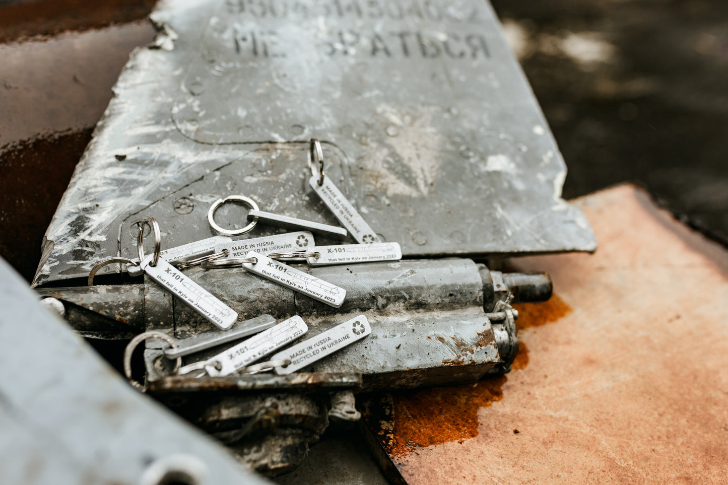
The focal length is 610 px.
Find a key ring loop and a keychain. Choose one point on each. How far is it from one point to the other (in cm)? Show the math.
Key ring loop: at (137, 343), depth ~ 30.9 cm
Keychain: at (195, 341), depth ~ 31.9 cm
Gap across the image ~ 2.7 cm
Depth gap = 31.9 - 30.9 = 1.0 cm
Total distance = sqrt(gap across the image**2 + depth gap**2) = sqrt(2.7**2 + 1.0**2) = 2.9 cm
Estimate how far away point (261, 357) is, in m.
0.326
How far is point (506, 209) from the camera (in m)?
0.449
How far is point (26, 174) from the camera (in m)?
0.422
